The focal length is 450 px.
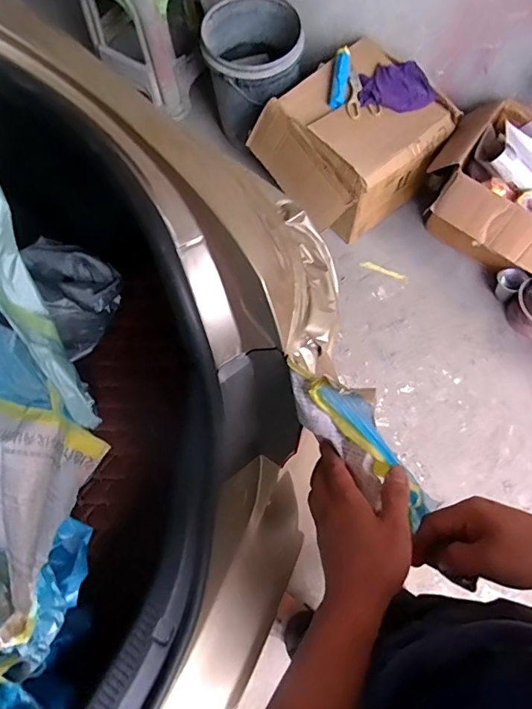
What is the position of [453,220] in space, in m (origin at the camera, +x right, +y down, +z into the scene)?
(0.556, -0.399, 1.337)

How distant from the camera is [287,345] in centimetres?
41.0

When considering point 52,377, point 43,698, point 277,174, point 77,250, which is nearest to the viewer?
point 52,377

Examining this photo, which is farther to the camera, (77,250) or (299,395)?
(77,250)

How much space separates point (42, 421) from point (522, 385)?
1416mm

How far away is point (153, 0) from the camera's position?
4.624ft

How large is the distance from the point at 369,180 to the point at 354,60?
44.3 centimetres

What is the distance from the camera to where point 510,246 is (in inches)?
50.62

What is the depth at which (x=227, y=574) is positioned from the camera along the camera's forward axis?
1.919 feet

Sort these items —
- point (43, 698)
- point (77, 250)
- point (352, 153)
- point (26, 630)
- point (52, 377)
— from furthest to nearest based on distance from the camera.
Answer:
1. point (352, 153)
2. point (77, 250)
3. point (43, 698)
4. point (26, 630)
5. point (52, 377)

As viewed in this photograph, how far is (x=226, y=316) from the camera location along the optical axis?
416 mm

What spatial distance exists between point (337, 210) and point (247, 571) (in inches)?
44.57

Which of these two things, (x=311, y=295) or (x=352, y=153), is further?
(x=352, y=153)

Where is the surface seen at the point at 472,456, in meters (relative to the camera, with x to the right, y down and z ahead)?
(0.642, 0.319, 1.405)

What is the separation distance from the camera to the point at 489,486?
1419 millimetres

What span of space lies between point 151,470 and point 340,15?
5.106 feet

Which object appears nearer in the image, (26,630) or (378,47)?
(26,630)

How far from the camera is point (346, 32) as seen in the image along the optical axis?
1.52m

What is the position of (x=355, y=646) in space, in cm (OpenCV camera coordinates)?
(6.7, 21.8, 33.5)

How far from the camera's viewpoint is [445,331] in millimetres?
1511

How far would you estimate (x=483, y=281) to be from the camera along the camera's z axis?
1.55 m

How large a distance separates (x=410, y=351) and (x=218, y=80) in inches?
42.79

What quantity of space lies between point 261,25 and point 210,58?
288mm
